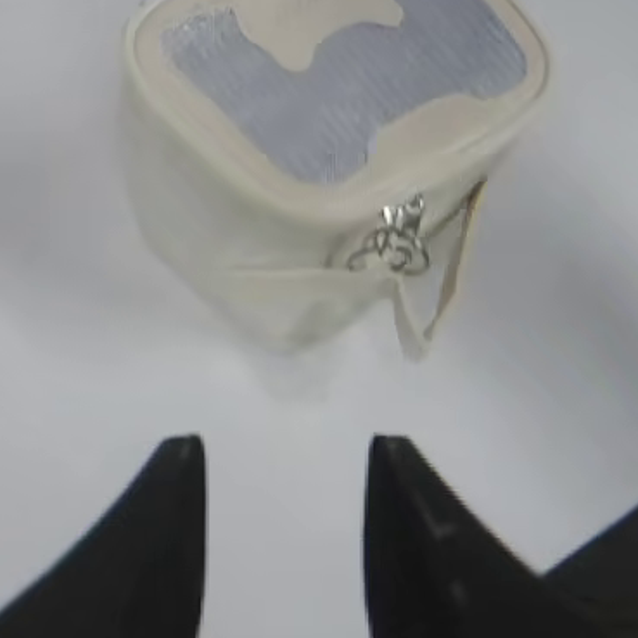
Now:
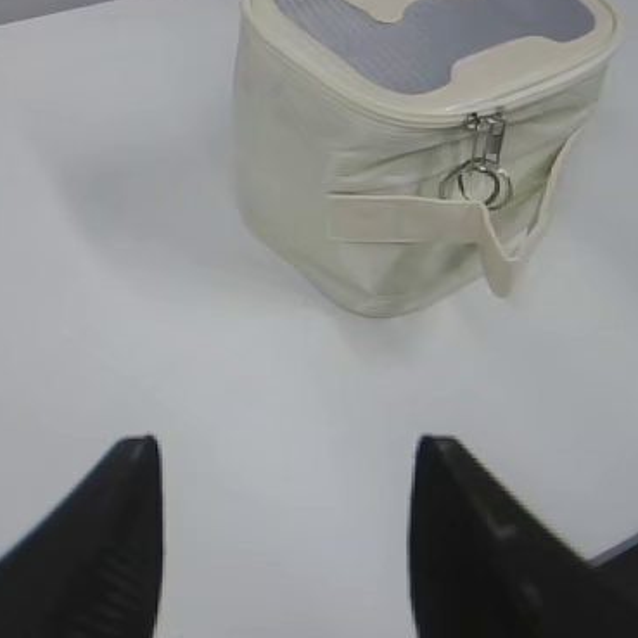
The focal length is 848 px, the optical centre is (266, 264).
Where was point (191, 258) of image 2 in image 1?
[88, 284]
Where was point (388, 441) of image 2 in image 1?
[301, 501]
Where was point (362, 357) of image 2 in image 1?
[273, 400]
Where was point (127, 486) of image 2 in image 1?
on the gripper
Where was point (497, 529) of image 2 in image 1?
on the gripper
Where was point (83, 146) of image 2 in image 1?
out of view
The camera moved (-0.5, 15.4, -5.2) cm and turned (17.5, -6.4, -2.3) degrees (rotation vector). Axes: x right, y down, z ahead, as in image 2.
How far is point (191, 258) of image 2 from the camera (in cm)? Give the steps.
Same point in image 1: (88, 284)
Lens distortion: small
With the camera's turn undone = (88, 284) rotated by (-17.5, 6.4, 2.3) degrees = (173, 545)
Parallax in y = 545 − 258 = 287 px
Pixels from centre = 545 − 264 = 281 px
Depth = (focal length × move down − pixels from centre × move ahead) ÷ parallax = (848 × 15.4 − 281 × (-5.2)) ÷ 287 = (13059.2 − (-1461.2)) ÷ 287 = 14520.4 ÷ 287 = 50.6 cm
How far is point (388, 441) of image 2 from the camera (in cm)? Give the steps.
Same point in image 1: (301, 501)
Lens distortion: small
With the camera's turn undone = (301, 501) rotated by (-17.5, 6.4, 2.3) degrees = (393, 826)
Parallax in y = 826 − 441 = 385 px
Pixels from centre = 826 − 264 = 562 px
Depth = (focal length × move down − pixels from centre × move ahead) ÷ parallax = (848 × 15.4 − 562 × (-5.2)) ÷ 385 = (13059.2 − (-2922.4)) ÷ 385 = 15981.6 ÷ 385 = 41.5 cm
